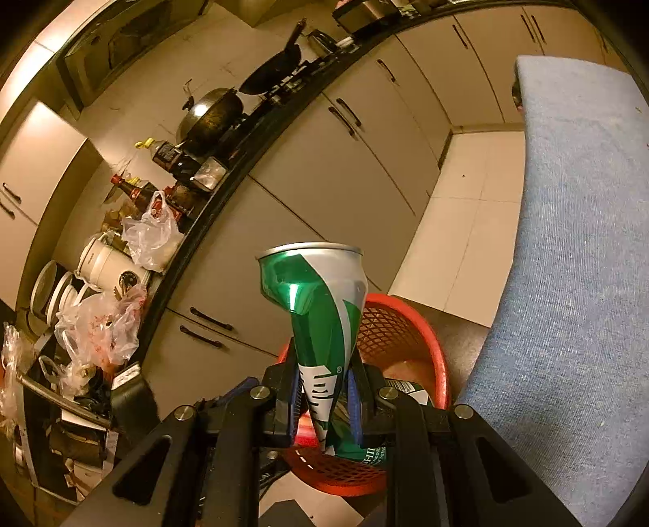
nearer of pixel (427, 83) and pixel (471, 352)	pixel (471, 352)
pixel (190, 467) depth from viewpoint (m)	0.046
spatial distance pixel (153, 126) to pixel (471, 352) (m)	1.276
camera range to pixel (182, 198) (m)	0.711
range to pixel (153, 126) (m)	0.737
farther from camera (pixel (379, 185) vs pixel (286, 215))	pixel (379, 185)
point-to-point distance pixel (286, 215)–pixel (190, 467) (m)	0.663
